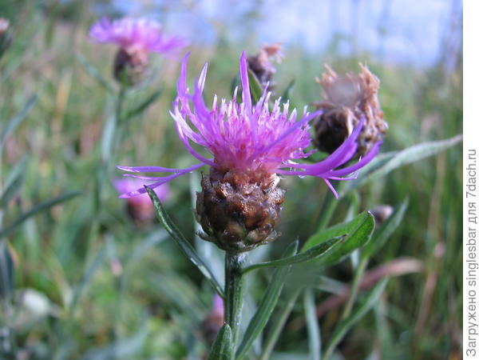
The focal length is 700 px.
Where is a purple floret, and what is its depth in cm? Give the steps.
Location: (250, 136)
Endpoints: (118, 167), (374, 155)
Size in the image = √((374 − 118)² + (167 − 155)²) = 256 px
Physical size ≈ 4.3 cm
Distance from the camera = focal length × physical size ÷ size in the image = 700 × 4.3 ÷ 256 = 11.8 cm
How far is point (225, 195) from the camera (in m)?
0.12
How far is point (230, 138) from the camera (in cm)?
11.5
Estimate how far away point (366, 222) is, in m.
0.11
